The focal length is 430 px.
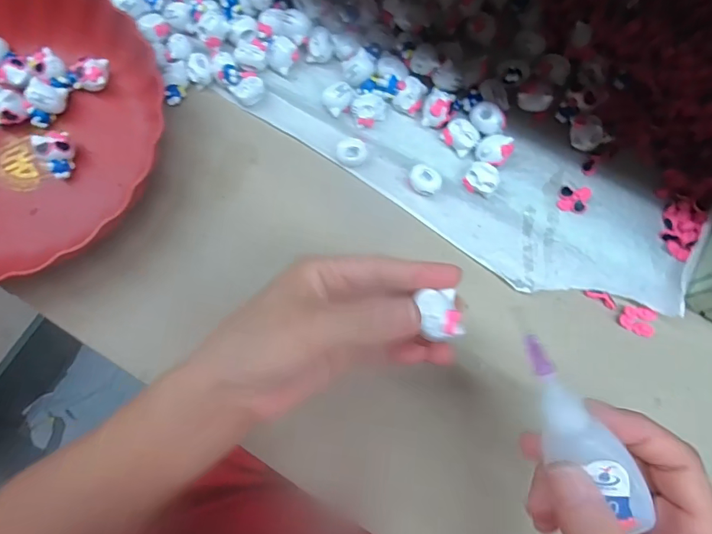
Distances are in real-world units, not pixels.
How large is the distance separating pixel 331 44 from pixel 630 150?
0.247 meters

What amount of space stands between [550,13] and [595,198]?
0.500 ft

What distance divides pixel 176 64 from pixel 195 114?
41mm

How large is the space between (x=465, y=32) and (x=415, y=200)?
145mm

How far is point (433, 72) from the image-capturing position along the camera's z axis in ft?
1.081

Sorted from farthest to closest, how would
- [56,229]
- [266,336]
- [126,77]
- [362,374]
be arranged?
[126,77], [56,229], [362,374], [266,336]

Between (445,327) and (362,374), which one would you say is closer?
(445,327)

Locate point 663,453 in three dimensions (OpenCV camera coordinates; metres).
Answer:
(0.127, 0.077, 0.179)

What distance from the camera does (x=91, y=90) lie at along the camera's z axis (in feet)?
1.170

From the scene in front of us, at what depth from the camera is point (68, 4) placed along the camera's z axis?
0.346 meters

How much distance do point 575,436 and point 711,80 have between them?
30.2cm

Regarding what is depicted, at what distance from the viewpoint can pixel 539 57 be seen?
0.347 metres

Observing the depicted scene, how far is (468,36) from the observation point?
0.353 meters

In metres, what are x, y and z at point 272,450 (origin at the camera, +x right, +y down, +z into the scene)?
(-0.056, 0.123, 0.289)

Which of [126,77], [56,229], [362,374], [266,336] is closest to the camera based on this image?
[266,336]

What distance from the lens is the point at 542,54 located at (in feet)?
1.137

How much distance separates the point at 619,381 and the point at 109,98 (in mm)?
463

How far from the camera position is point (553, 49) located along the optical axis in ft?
1.131

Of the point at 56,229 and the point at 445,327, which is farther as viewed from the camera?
the point at 56,229

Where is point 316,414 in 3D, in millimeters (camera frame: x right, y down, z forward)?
(-27, 100, 291)

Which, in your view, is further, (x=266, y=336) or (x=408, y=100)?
(x=408, y=100)

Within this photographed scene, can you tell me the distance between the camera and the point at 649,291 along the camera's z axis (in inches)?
12.40

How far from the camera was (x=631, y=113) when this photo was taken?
13.25 inches
